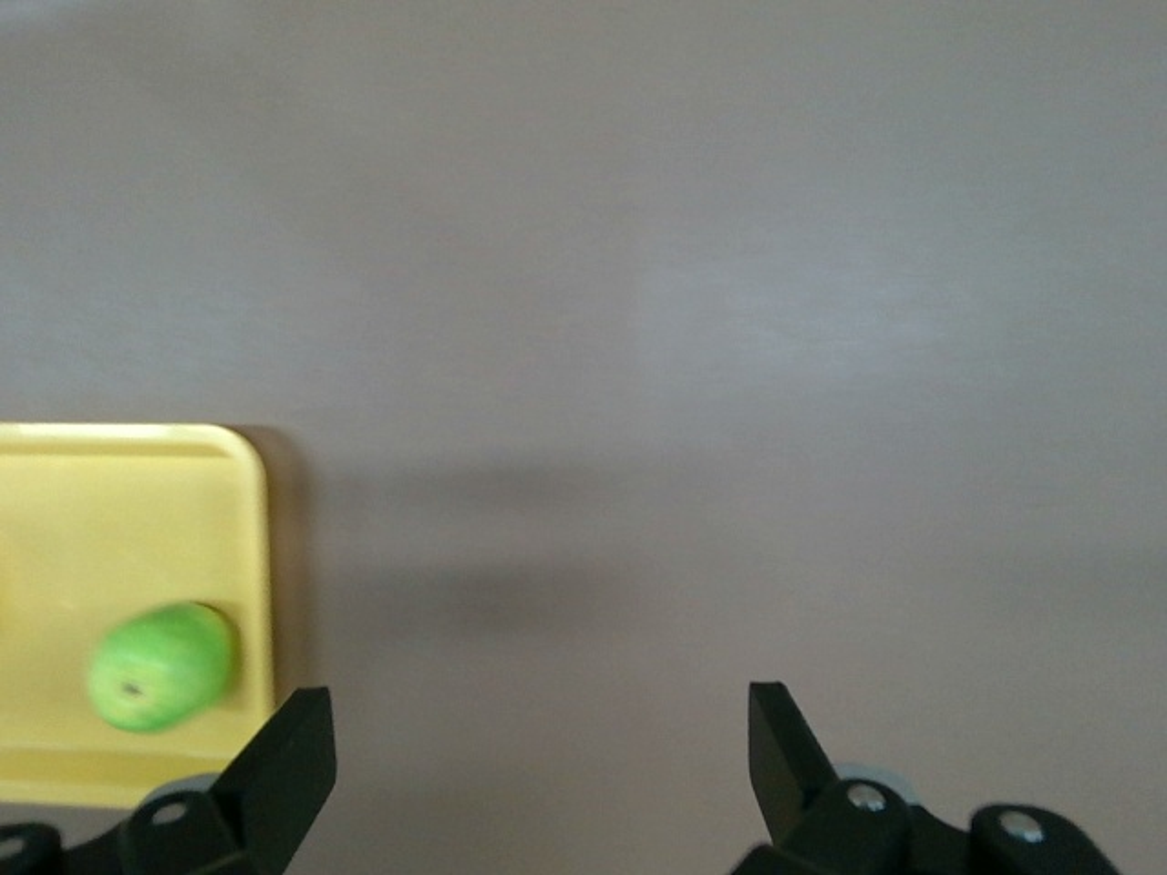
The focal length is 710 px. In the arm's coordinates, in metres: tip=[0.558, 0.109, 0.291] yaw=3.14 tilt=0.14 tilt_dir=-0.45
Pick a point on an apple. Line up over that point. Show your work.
Apple: at (163, 666)
Going straight down, the gripper lands at: (624, 508)
Offset right in the picture: about -0.277 m
Offset up in the picture: about -0.087 m
Picture right, in the arm's axes = (cos(yaw), sin(yaw)) = (cos(3.14), sin(3.14)) = (-1.000, 0.002)
Picture up, in the arm's axes = (-sin(yaw), cos(yaw)) = (-0.002, -1.000)
Move = offset right * picture right + offset up * picture up = -0.277 * (-1.000, 0.002) + (-0.087) * (-0.002, -1.000) = (0.277, 0.086) m
New position = tip + move = (0.558, 0.109) + (0.277, 0.086) = (0.835, 0.195) m
Distance to move = sqrt(0.277^2 + 0.086^2) = 0.290 m
Lined up before moving (within 0.02 m)? 0.290 >= 0.02, so no
